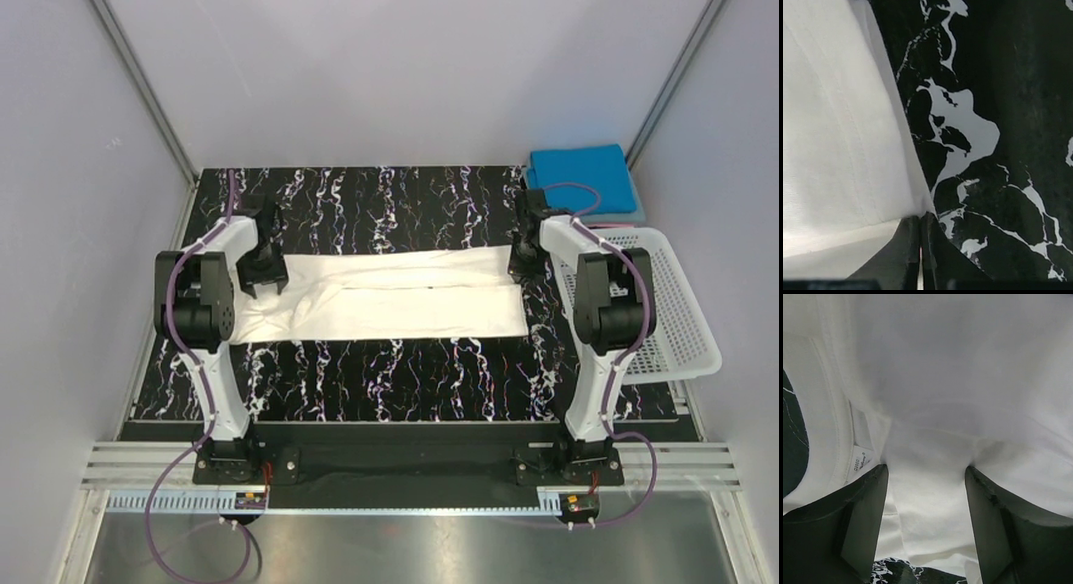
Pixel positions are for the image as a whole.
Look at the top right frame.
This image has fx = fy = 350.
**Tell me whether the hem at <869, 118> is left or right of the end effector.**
The hem at <869, 118>? left.

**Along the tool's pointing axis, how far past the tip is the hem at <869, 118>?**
The hem at <869, 118> is 20 mm ahead.

